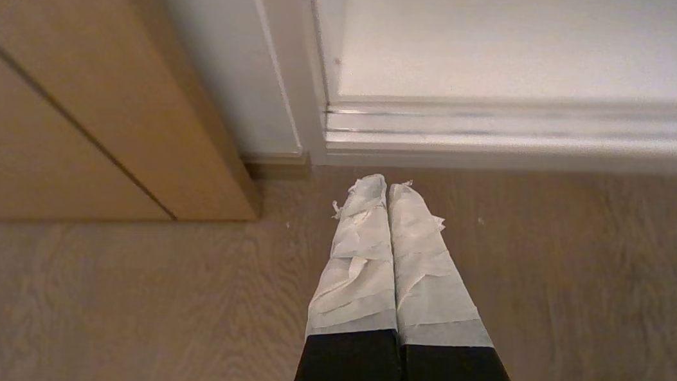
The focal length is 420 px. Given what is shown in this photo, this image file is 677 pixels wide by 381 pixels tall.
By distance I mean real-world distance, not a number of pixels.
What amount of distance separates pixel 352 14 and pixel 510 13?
1.062 feet

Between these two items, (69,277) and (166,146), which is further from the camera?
(69,277)

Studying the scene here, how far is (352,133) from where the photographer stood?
2.500 feet

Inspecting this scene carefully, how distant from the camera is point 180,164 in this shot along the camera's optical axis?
569 mm

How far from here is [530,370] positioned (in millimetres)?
622

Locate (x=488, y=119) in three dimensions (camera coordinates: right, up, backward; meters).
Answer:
(0.269, 0.127, -0.751)

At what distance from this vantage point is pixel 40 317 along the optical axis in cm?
70.5

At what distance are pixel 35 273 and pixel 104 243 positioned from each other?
0.424ft

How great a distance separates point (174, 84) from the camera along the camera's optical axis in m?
0.430

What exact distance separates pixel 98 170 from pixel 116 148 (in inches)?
3.11

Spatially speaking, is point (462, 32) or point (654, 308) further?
point (462, 32)

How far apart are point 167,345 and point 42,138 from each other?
36.2cm

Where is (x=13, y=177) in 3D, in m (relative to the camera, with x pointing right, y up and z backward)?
(-0.479, 0.018, -0.615)

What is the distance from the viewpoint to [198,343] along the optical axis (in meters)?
0.669

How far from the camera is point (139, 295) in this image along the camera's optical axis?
712mm

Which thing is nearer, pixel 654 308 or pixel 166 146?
pixel 166 146

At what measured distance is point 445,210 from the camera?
75.1cm

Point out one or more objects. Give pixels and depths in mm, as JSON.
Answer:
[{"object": "tan cabinet", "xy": [60, 101], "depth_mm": 458}, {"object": "wood floor", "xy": [124, 306], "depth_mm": 705}]
